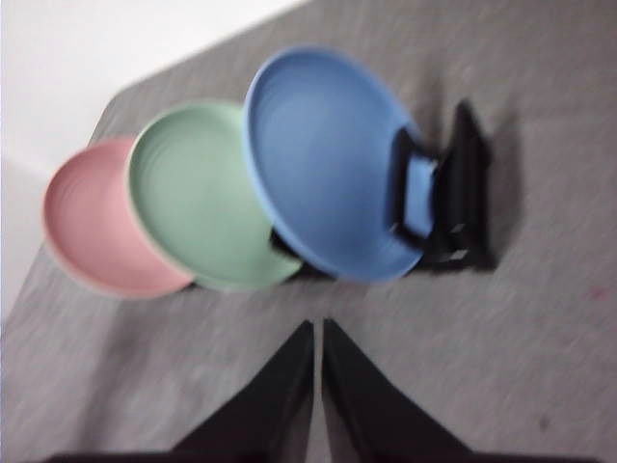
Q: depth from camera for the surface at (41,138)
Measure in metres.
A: 0.959 metres
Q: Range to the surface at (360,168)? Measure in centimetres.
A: 38.6 centimetres
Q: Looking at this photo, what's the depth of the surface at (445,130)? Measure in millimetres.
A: 440 millimetres
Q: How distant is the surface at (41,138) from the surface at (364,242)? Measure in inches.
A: 35.4 inches
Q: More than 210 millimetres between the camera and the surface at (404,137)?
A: yep
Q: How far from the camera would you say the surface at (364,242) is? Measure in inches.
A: 14.4 inches
